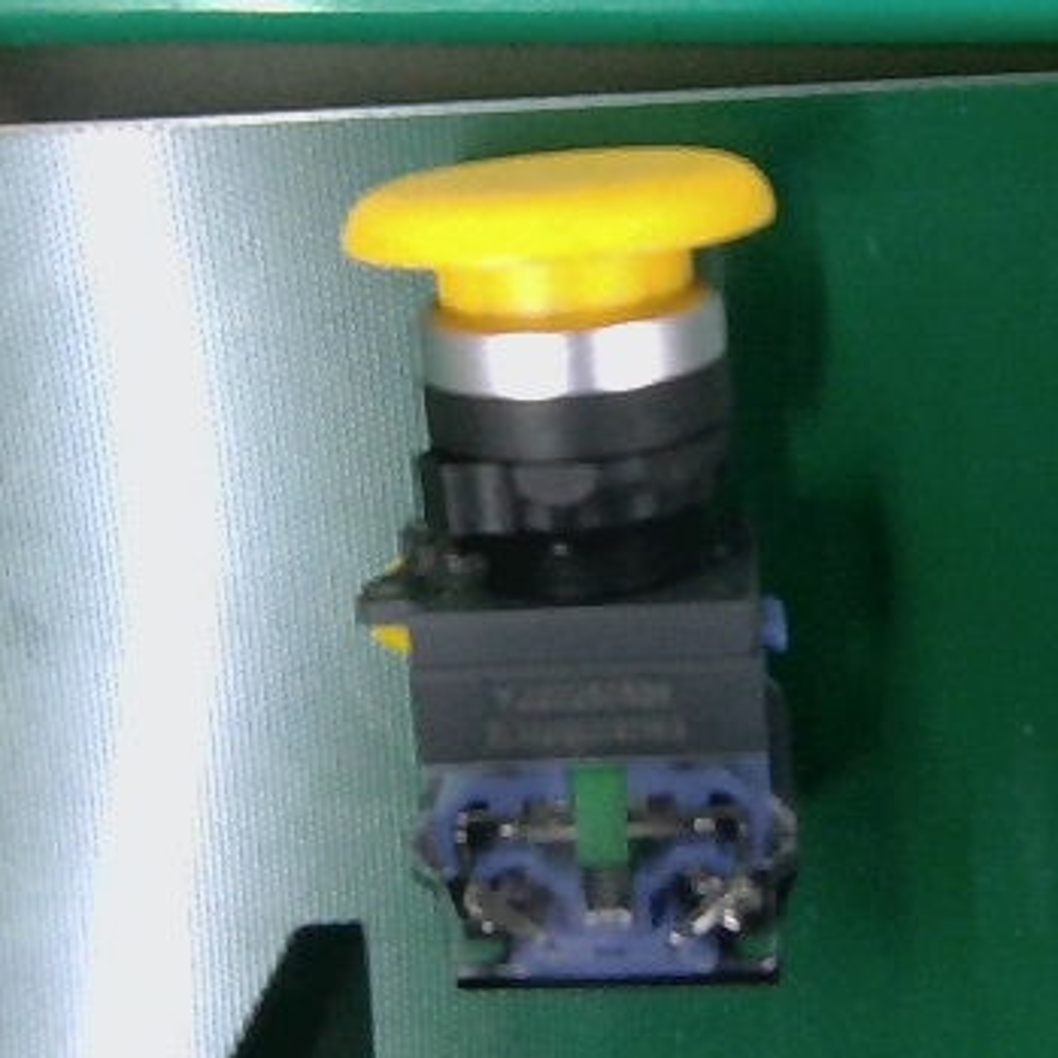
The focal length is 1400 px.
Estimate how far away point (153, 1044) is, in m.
0.166
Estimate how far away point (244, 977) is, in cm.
16.4
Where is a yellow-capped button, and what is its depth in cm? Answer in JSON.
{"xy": [550, 241], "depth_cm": 11.8}
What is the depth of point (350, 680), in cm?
15.8
